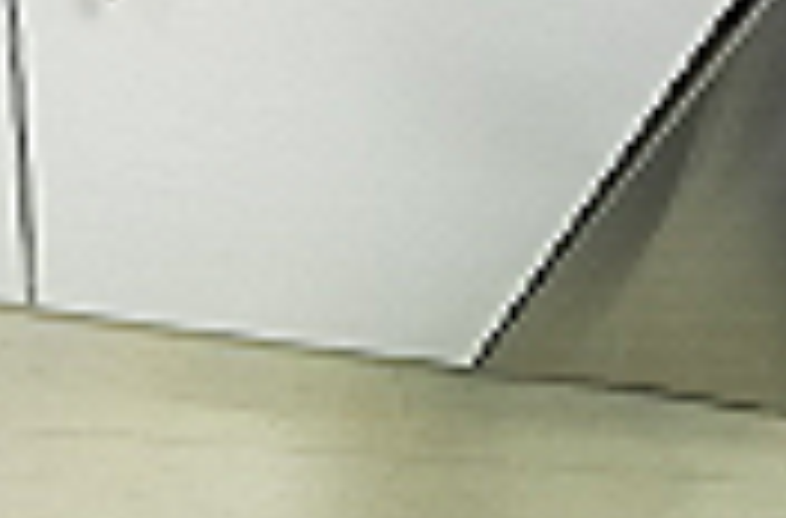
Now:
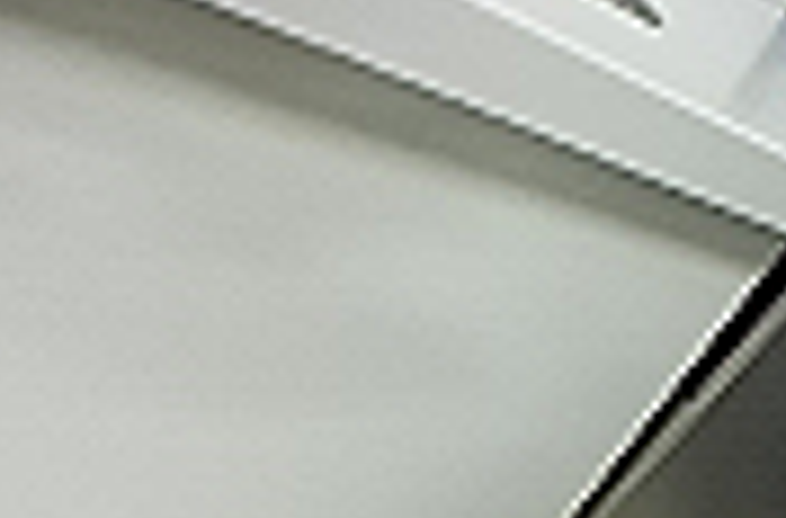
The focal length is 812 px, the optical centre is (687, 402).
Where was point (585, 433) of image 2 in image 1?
[641, 45]
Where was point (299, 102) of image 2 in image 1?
out of view
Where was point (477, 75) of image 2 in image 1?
out of view
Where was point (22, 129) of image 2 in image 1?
out of view
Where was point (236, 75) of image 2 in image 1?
out of view
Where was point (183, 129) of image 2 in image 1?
out of view
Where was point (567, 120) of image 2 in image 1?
out of view
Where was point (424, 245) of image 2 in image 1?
out of view
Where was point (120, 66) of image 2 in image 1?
out of view
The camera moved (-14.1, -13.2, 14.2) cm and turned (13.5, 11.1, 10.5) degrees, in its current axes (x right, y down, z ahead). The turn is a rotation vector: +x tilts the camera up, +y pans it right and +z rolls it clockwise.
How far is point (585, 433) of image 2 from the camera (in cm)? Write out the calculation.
Match in image 1: (641, 45)
Lens distortion: small
Without the rotation = (641, 45) rotated by (-13.5, -11.1, -10.5) degrees = (443, 274)
Disparity in y = 274 - 433 = -159 px
Pixels from centre = 274 - 402 = -128 px
Depth = (focal length * move down - pixels from centre * move ahead) / disparity = (812 * (-13.2) - (-128) * 14.2) / (-159) = (-10718.4 - (-1817.6)) / (-159) = -8900.8 / (-159) = 56.0 cm
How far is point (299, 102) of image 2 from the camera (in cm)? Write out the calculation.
Match in image 1: out of view, so can't triangulate
Depth by eye ≈ 31.5 cm
